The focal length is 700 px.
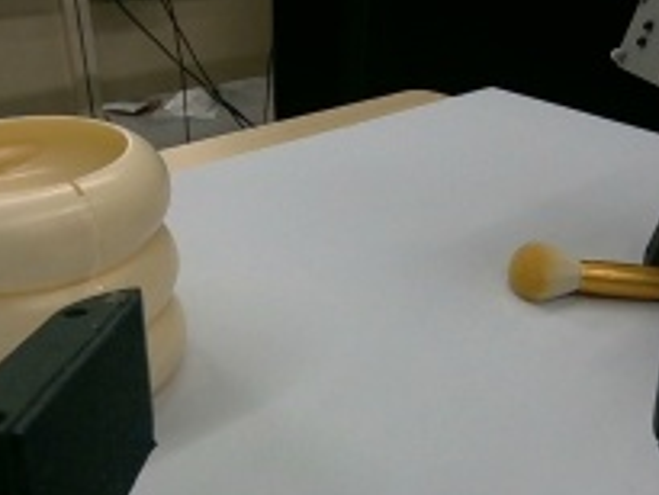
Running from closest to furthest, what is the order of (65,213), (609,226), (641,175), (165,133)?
(65,213) → (609,226) → (641,175) → (165,133)

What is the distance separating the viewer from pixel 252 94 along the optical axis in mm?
2041

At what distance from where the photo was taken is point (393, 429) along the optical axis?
26.9cm

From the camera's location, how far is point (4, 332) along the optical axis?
0.756 ft

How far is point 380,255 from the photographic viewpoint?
398mm

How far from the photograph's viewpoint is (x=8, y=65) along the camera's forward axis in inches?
63.88

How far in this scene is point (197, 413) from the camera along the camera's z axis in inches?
10.83

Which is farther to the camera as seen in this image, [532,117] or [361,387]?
[532,117]

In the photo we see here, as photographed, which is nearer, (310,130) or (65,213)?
(65,213)

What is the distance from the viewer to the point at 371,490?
241mm

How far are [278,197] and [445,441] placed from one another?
0.24 m

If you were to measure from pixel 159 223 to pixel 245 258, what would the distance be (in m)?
0.13

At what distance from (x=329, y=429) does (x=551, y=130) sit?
0.43 meters

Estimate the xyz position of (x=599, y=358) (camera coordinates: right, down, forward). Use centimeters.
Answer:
(12.4, 5.1, 31.5)

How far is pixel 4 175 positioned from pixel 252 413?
0.14 meters

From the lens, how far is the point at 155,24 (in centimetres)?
178.6

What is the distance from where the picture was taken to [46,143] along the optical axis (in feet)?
0.96

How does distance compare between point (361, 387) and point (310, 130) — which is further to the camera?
point (310, 130)

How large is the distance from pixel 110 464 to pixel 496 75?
4.151 ft

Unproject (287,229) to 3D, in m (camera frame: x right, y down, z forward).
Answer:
(-0.025, -0.010, 0.422)

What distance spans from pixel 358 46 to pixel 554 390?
1325 mm

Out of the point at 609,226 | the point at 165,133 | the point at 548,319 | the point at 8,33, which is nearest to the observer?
the point at 548,319

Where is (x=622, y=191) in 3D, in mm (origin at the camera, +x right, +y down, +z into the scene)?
(208, -40, 491)
